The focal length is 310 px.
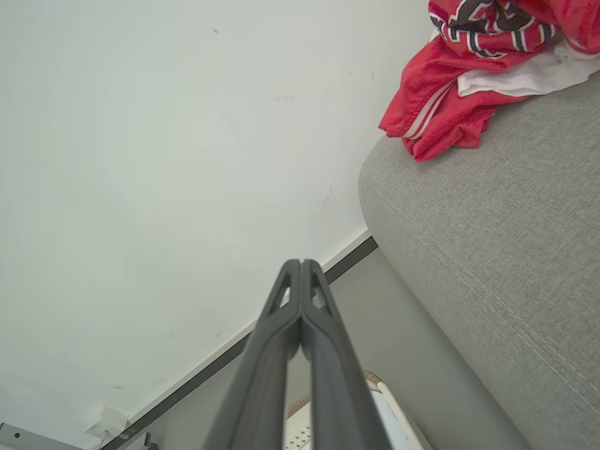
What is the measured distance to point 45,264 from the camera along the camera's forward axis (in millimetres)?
688

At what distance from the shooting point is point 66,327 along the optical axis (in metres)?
0.768

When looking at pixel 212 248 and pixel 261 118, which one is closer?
pixel 261 118

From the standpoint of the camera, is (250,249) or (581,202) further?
(250,249)

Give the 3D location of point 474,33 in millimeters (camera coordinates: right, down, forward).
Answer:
(144, -159, 256)

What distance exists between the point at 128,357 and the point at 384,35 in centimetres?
102.3

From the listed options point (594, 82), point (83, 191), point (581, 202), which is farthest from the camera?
point (83, 191)

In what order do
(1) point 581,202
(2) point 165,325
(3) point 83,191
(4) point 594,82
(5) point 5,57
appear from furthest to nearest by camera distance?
(2) point 165,325 → (3) point 83,191 → (5) point 5,57 → (4) point 594,82 → (1) point 581,202

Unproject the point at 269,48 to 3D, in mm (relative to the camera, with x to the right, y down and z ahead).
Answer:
(-58, -326, 586)

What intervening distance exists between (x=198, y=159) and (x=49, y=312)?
1.830 feet

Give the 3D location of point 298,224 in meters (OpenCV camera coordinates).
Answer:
(-0.006, -0.002, 0.753)

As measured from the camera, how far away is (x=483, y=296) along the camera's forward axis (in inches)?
8.45

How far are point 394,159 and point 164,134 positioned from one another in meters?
0.463

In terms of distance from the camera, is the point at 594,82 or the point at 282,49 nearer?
the point at 594,82

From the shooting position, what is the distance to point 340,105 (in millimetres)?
651

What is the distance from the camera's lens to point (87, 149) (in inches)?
23.87

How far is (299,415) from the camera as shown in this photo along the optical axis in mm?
463

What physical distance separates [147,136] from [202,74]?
16.1 centimetres

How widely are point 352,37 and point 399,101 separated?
37.3 cm

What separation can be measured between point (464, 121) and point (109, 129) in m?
0.615

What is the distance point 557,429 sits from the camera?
0.160 meters

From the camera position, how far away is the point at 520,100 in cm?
26.2

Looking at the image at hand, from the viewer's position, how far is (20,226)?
2.110ft
